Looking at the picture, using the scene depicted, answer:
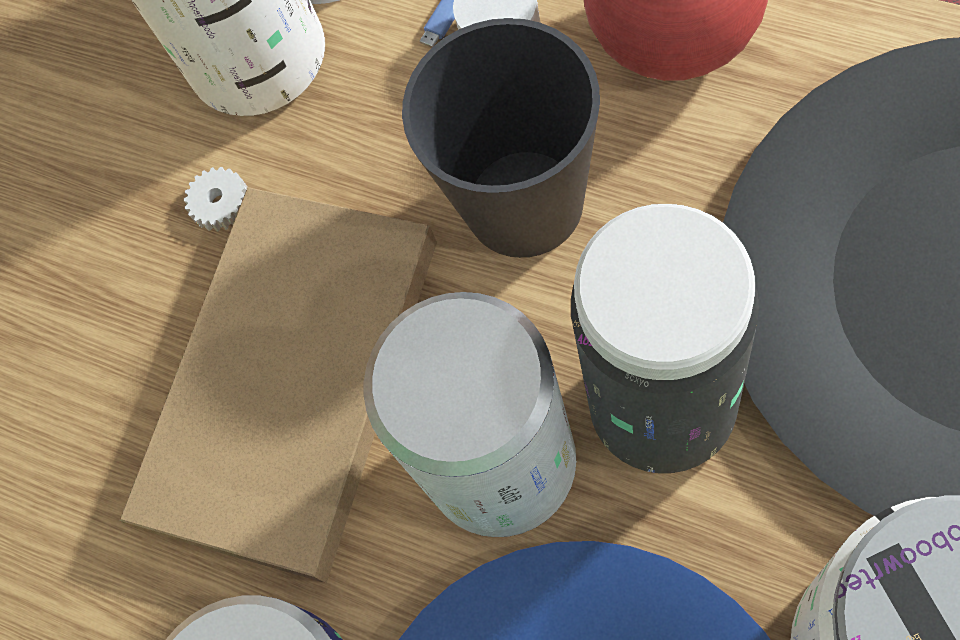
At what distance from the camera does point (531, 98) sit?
0.52 metres

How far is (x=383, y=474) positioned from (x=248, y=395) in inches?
2.71

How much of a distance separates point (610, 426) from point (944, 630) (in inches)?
5.71

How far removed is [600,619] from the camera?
476mm

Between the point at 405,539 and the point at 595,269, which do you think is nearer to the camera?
the point at 595,269

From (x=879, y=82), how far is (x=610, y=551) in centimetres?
24.7

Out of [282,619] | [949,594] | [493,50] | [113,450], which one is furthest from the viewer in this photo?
[113,450]

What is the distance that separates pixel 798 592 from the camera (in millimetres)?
477

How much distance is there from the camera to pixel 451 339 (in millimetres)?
405

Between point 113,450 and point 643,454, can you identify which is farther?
point 113,450

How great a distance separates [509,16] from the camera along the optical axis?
0.56 meters

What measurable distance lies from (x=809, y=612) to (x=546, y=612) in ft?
0.37

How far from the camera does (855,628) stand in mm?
360

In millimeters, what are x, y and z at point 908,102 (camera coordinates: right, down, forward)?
(194, -98, 533)

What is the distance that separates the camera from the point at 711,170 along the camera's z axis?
54.8 centimetres

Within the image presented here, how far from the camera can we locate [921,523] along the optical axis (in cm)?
36.8

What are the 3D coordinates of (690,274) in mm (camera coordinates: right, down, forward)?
(68, -15, 381)
